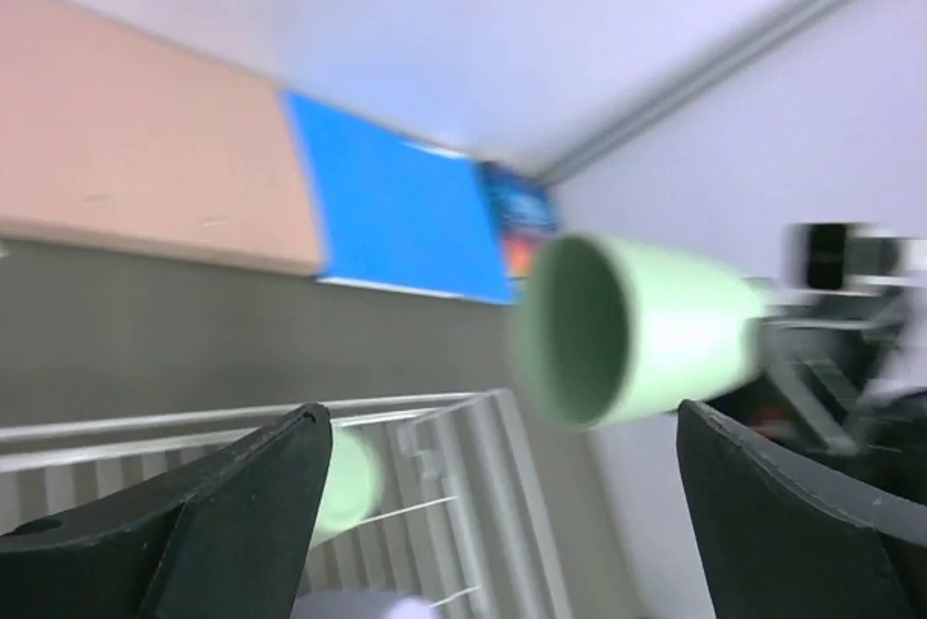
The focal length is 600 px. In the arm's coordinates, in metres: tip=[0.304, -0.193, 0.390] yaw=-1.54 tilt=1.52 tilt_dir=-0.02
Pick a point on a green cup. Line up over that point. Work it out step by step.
Green cup: pixel (666, 352)
Going straight down, the gripper lands at: (49, 617)
Error right in the picture ≈ 0.075 m
Error up in the picture ≈ 0.053 m
Picture right, in the arm's axes = (cos(yaw), sin(yaw)) = (cos(-1.54), sin(-1.54)) = (0.031, -1.000)
Picture up, in the arm's axes = (-sin(yaw), cos(yaw)) = (1.000, 0.031)
Move = error right × picture right + error up × picture up = 0.075 × (0.031, -1.000) + 0.053 × (1.000, 0.031) = (0.055, -0.073) m
New position = tip + move = (0.304, -0.193) + (0.055, -0.073) = (0.359, -0.266) m
Length of the move = √(0.055² + (-0.073)²) = 0.091 m
Lined up before the move (within 0.02 m)? 0.091 ≥ 0.02, so no
